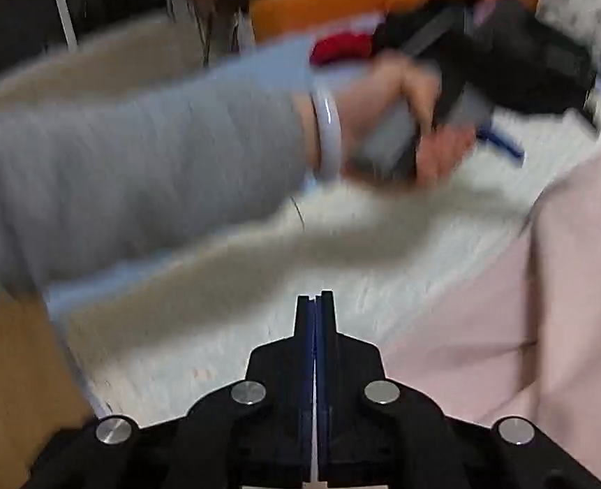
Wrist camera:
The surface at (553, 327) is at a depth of 27.0 cm.
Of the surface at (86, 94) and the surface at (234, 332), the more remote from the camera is the surface at (86, 94).
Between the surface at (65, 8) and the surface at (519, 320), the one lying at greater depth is the surface at (65, 8).
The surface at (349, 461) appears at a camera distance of 7.4 cm.
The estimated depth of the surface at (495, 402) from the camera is 24.1 cm.
